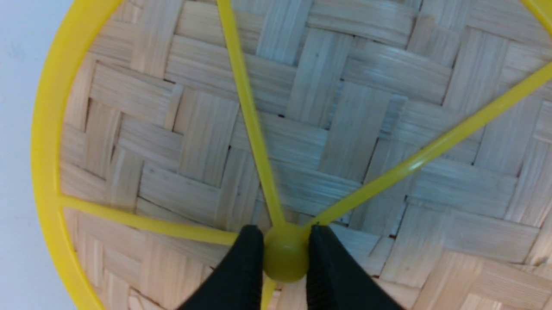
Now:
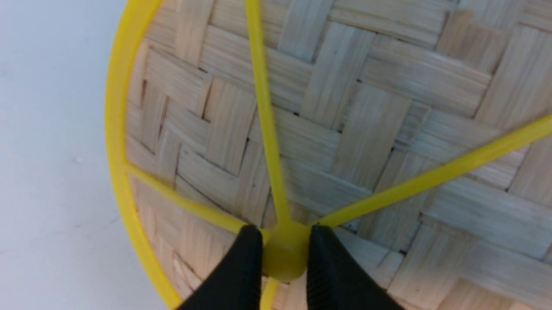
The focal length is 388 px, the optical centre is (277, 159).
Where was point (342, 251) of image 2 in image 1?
on the gripper
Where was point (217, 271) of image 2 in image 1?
on the gripper
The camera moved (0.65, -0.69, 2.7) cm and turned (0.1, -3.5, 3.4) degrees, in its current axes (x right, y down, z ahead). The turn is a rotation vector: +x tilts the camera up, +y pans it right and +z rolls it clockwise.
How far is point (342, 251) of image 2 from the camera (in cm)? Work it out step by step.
Match in image 1: it moves with the camera, so can't triangulate
Depth by eye ≈ 9.8 cm
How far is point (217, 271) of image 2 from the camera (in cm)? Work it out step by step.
Match in image 1: it moves with the camera, so can't triangulate
Depth by eye ≈ 8.8 cm
